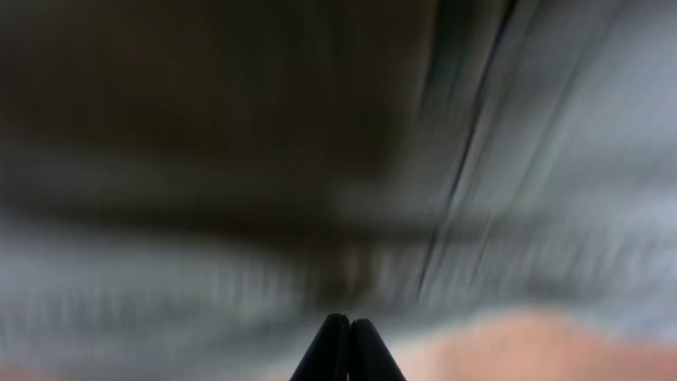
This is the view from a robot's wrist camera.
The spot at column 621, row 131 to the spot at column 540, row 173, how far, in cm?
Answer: 1.9 cm
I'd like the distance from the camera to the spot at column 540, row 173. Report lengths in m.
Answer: 0.091 m
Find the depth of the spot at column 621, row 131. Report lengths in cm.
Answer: 8.3 cm
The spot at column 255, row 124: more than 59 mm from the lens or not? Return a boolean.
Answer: True
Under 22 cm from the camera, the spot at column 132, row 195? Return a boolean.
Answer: True
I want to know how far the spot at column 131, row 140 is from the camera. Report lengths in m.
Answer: 0.081 m
